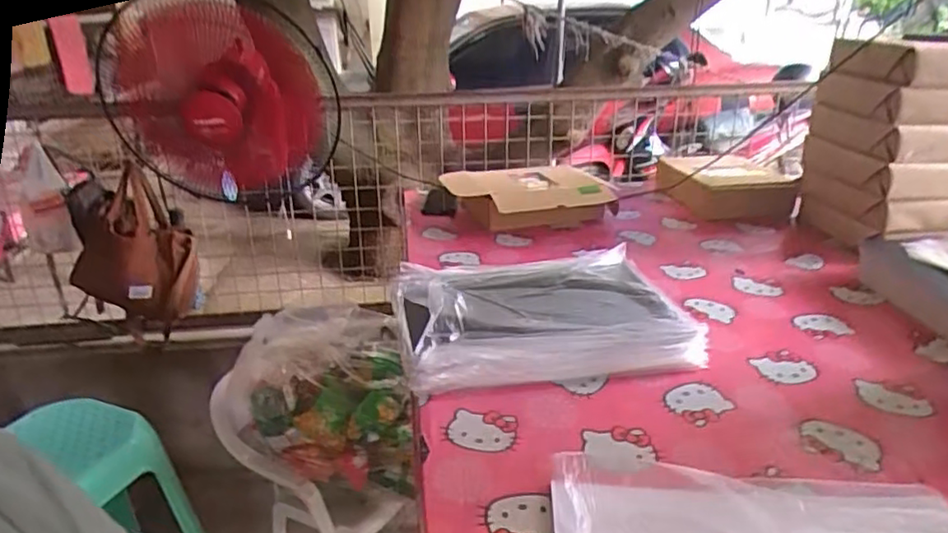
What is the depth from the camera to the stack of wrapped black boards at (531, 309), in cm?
92.4
